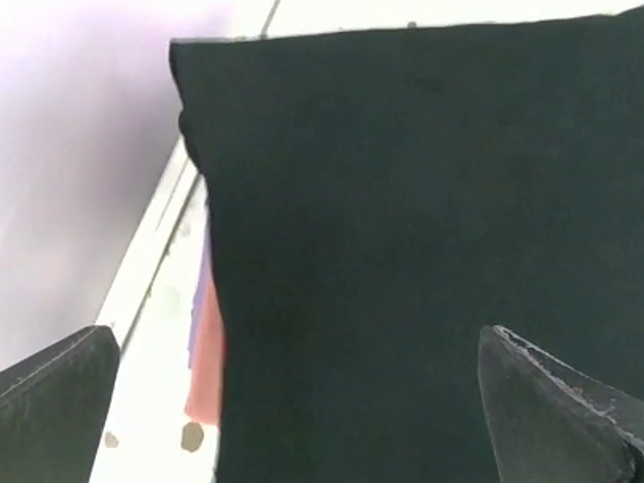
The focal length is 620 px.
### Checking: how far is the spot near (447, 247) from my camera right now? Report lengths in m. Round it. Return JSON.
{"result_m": 0.31}

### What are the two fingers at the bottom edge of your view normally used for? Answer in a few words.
Gripping and holding objects

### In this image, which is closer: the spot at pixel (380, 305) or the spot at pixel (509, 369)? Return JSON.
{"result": "spot at pixel (509, 369)"}

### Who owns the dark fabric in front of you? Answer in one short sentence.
I can't tell who owns the dark fabric from the photo.

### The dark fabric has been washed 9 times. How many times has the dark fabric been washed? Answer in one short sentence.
The dark fabric has been washed 9 times.

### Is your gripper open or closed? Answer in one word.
Open

